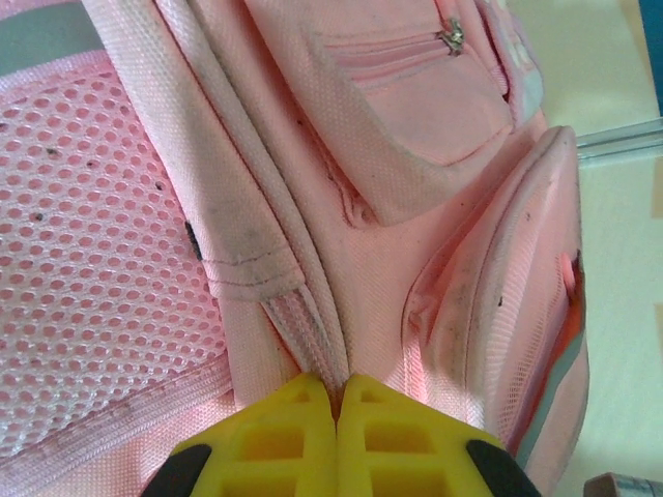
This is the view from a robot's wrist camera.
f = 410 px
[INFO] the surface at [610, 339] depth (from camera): 55.2 cm
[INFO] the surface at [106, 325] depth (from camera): 9.0 cm
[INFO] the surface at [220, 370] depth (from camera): 10.2 cm
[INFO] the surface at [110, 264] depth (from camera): 9.0 cm
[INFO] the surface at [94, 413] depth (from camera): 9.0 cm
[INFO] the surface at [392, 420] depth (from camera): 7.1 cm
